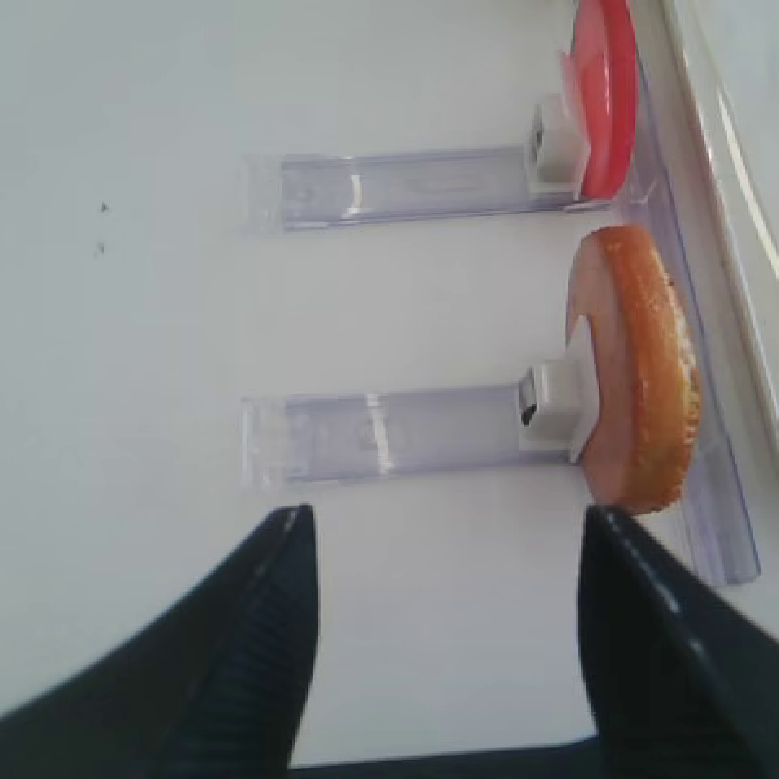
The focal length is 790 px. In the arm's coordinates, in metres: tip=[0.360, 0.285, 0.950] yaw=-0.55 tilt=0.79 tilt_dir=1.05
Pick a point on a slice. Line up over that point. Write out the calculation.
Slice: at (620, 284)
Going straight down, the gripper lands at: (456, 631)
Error right in the image ~ 0.049 m
Error up in the image ~ 0.087 m
Image right, in the arm's axes = (cos(yaw), sin(yaw)) = (cos(-0.55), sin(-0.55)) = (0.853, -0.523)
Image up, in the arm's axes = (-sin(yaw), cos(yaw)) = (0.523, 0.853)
Move = error right * image right + error up * image up = 0.049 * (0.853, -0.523) + 0.087 * (0.523, 0.853) = (0.087, 0.049) m
New position = tip + move = (0.360, 0.285) + (0.087, 0.049) = (0.447, 0.334) m
Distance to move = sqrt(0.087**2 + 0.049**2) = 0.100 m
Lined up already (within 0.02 m)? 0.100 >= 0.02, so no
